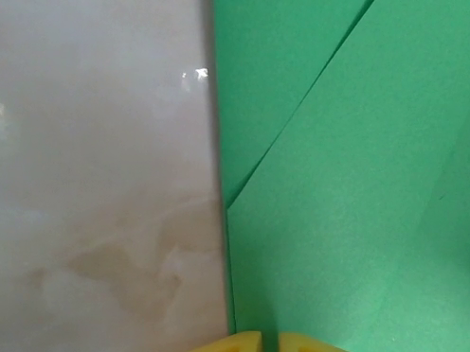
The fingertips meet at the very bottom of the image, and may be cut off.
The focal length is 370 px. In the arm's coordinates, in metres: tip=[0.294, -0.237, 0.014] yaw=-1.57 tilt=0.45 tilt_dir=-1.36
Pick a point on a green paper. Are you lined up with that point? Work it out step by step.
Green paper: at (280, 30)
Spot straight below the gripper: (269, 348)
Offset right in the picture: about 0.002 m
Offset up in the picture: about 0.072 m
Picture right, in the arm's axes = (cos(yaw), sin(yaw)) = (cos(-1.57), sin(-1.57)) = (0.001, -1.000)
Picture up, in the arm's axes = (-sin(yaw), cos(yaw)) = (1.000, 0.001)
Move = offset right * picture right + offset up * picture up = 0.002 * (0.001, -1.000) + 0.072 * (1.000, 0.001) = (0.072, -0.002) m
Target = tip + move = (0.294, -0.237) + (0.072, -0.002) = (0.366, -0.239) m
Length of the move = sqrt(0.072^2 + (-0.002)^2) = 0.072 m
Lined up (within 0.02 m)? 0.072 >= 0.02, so no
